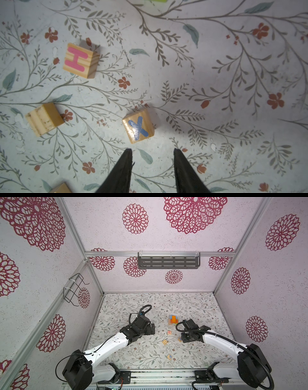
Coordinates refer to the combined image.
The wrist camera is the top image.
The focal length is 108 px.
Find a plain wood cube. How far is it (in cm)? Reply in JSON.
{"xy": [44, 119], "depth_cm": 13.1}
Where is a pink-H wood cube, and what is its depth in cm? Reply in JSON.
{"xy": [79, 61], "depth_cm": 12.0}
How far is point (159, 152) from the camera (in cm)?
14.2
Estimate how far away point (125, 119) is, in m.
0.12
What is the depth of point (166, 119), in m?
0.14
